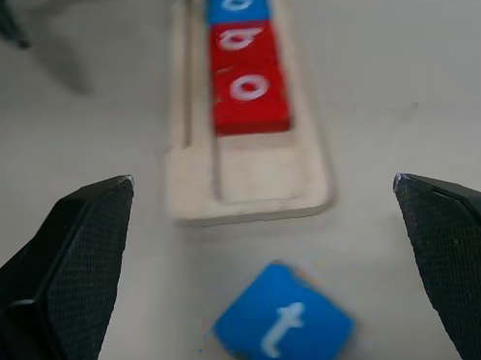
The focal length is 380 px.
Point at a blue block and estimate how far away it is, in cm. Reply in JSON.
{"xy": [236, 3], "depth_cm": 19.8}
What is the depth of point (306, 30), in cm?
19.6
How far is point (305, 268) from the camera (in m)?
0.132
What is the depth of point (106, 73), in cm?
18.8
